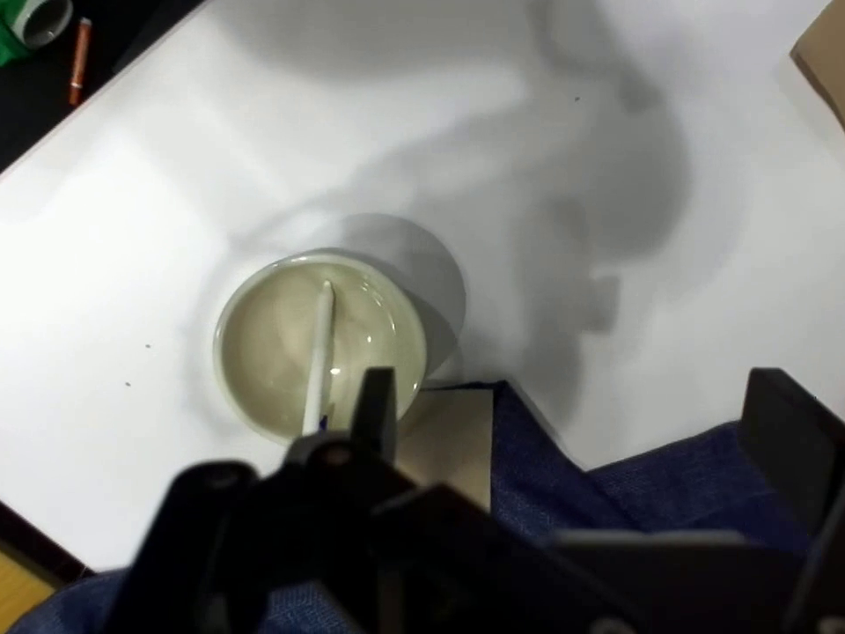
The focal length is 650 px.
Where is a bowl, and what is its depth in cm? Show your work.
Location: (267, 322)
Edges: (215, 365), (420, 322)
Size in pixels = √((420 − 215)² + (365 − 322)²) = 209 px
Actual size ≈ 12.3 cm
Distance = focal length × actual size / size in pixels = 650 × 12.3 / 209 = 38.3 cm
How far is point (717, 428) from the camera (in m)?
0.543
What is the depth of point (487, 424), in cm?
48.8
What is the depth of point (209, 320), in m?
0.438
